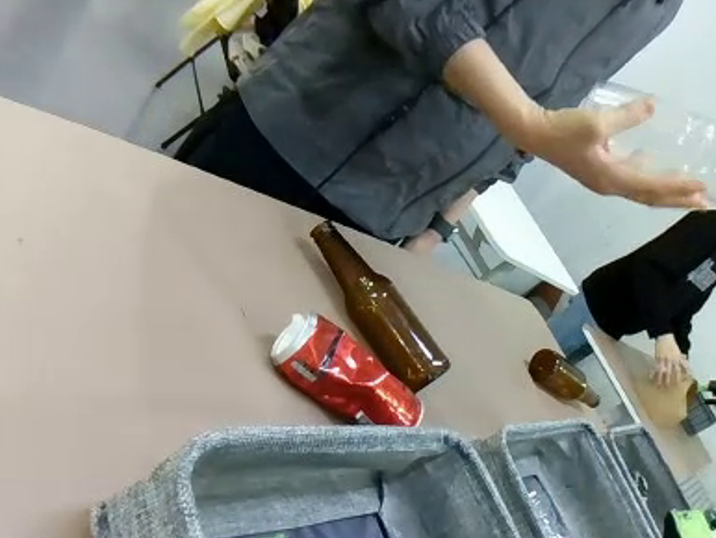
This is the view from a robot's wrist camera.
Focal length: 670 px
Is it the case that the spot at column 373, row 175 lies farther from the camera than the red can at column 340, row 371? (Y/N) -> Y
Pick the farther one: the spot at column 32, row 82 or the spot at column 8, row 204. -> The spot at column 32, row 82
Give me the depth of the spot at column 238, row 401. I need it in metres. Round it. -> 0.45 m
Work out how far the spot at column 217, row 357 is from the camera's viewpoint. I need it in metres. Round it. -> 0.47 m
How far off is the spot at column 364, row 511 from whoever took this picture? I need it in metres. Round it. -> 0.46 m
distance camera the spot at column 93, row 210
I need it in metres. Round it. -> 0.46 m
